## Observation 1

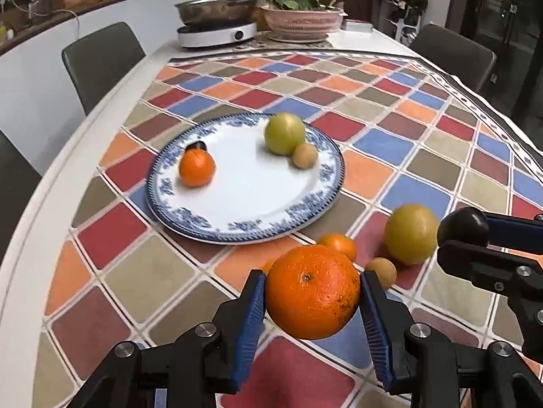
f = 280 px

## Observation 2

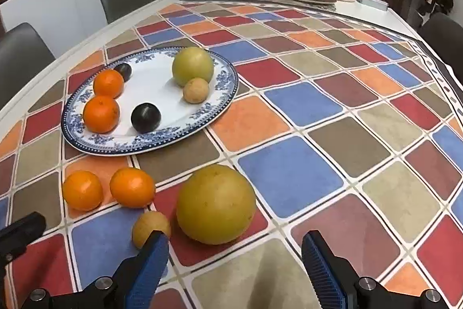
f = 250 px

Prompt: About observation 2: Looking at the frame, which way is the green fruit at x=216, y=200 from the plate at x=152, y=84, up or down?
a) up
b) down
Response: b

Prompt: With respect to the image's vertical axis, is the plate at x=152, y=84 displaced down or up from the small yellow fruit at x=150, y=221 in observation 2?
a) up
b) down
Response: a

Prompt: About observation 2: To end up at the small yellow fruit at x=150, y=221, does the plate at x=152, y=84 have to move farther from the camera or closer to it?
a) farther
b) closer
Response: b

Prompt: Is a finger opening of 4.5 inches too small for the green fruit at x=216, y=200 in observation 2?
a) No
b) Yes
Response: a

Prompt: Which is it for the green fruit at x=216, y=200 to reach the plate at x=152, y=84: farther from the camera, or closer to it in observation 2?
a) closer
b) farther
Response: b

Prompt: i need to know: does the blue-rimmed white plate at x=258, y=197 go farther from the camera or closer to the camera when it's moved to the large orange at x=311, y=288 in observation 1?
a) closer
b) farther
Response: a

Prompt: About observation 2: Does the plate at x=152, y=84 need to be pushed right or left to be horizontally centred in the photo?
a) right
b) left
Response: a

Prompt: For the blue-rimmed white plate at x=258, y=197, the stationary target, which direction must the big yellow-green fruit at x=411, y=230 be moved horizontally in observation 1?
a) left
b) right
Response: a

